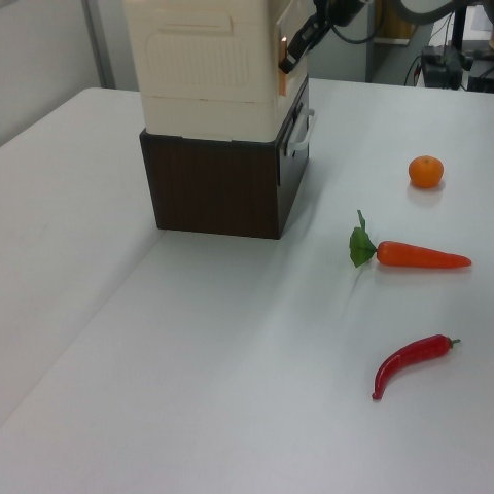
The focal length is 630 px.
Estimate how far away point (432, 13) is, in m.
0.846
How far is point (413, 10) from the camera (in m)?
0.847
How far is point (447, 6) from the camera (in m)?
0.837
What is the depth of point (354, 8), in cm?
97.7
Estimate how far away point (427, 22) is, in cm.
86.3
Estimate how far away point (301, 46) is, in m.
1.008
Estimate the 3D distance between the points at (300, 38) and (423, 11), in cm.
22.3
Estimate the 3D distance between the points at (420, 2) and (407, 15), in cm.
3.3
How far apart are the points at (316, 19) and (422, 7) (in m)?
0.208
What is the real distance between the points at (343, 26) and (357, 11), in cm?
3.1
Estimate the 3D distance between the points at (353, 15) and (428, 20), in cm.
17.0
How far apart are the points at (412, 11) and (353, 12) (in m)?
0.159
